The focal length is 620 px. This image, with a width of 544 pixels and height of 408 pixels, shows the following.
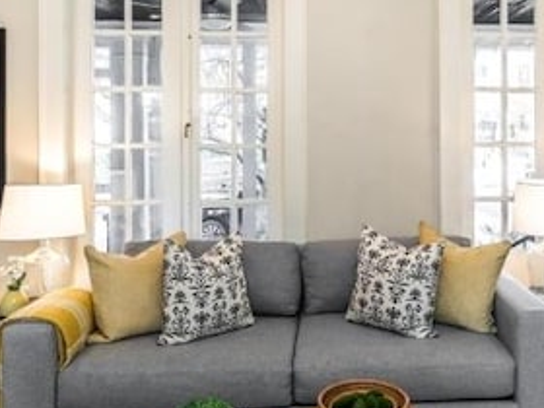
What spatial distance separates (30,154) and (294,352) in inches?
79.5

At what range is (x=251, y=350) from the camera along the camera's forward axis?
107 inches

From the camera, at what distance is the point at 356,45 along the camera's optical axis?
11.6 feet

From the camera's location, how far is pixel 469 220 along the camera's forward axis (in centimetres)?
363

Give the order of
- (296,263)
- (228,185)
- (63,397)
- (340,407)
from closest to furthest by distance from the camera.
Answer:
(340,407) → (63,397) → (296,263) → (228,185)

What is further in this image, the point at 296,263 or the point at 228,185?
the point at 228,185

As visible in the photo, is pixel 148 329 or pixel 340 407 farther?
pixel 148 329

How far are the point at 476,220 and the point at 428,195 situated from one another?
370 mm

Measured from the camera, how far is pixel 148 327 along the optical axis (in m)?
2.92

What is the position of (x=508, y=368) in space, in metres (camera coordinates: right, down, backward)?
(0.97, 0.66, -2.49)

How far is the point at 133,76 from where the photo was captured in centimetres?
377

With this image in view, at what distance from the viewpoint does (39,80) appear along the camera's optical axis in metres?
3.68

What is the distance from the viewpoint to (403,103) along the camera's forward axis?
3.57 meters

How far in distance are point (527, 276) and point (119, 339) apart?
2297mm

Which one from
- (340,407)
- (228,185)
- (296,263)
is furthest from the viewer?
(228,185)

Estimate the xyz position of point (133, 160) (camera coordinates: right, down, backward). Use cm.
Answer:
(-81, -28, -383)

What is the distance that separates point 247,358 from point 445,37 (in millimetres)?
2108

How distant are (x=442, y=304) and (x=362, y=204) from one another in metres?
0.98

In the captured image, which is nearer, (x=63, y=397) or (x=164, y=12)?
(x=63, y=397)

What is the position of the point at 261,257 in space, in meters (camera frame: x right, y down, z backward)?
(-0.04, 0.26, -3.21)

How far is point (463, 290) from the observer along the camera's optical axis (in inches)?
109

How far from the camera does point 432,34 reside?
138 inches

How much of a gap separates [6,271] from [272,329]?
1424mm
